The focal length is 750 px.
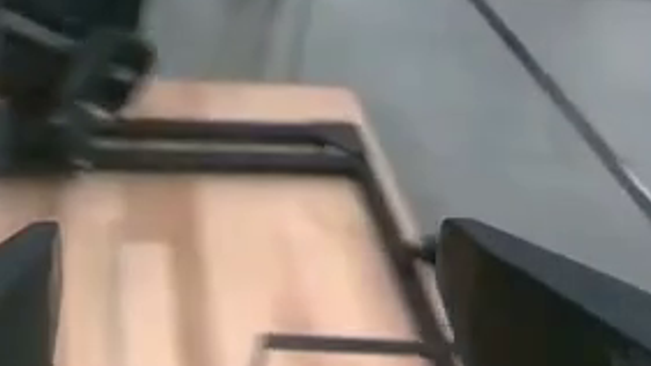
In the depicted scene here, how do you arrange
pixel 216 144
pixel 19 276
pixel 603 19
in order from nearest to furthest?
pixel 19 276 → pixel 216 144 → pixel 603 19

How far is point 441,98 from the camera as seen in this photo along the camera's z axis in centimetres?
269.9

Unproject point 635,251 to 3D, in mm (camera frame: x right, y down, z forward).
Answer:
(840, 181, 2313)

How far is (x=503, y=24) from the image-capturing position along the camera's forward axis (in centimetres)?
319.0

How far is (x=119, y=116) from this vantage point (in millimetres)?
831

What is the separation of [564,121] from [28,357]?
2.794 m

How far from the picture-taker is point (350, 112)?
95.1cm

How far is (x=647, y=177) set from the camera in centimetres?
257.8

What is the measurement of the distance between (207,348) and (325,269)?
0.156 meters

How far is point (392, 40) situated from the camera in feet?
9.640

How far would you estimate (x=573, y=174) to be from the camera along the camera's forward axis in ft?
8.270

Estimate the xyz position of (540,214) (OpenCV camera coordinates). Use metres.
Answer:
(0.602, 0.083, 2.345)

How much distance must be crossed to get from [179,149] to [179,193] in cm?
6.5

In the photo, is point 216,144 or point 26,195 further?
point 216,144

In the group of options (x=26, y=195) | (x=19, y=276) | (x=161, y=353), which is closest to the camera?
(x=19, y=276)

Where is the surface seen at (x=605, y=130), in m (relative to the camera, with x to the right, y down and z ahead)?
(0.918, -0.184, 2.743)

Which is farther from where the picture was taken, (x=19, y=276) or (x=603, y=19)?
(x=603, y=19)

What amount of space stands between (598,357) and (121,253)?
664 millimetres

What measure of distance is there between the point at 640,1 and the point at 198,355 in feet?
11.385

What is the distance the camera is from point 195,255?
2.388ft

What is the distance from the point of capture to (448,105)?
266.9cm

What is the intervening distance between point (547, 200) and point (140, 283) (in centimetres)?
189.6

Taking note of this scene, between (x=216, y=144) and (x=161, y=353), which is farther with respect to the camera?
(x=216, y=144)
